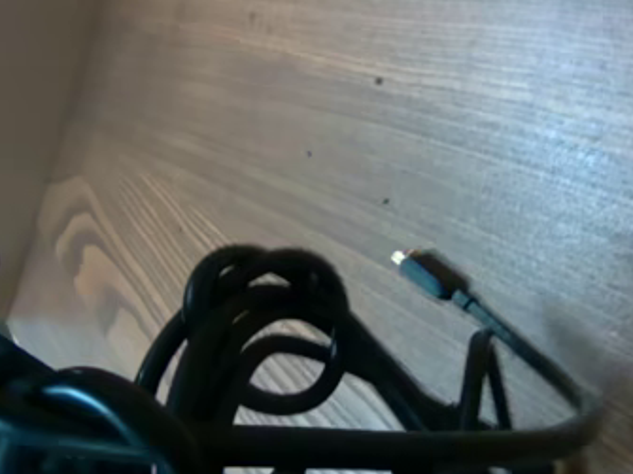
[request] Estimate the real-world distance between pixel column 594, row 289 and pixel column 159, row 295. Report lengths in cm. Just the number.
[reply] 35.3
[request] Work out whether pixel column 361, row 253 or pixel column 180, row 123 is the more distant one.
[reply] pixel column 180, row 123
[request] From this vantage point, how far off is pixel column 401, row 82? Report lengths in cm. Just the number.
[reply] 31.6
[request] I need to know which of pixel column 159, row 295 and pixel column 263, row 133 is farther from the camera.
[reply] pixel column 159, row 295
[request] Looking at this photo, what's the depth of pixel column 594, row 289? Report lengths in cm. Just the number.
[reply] 21.3
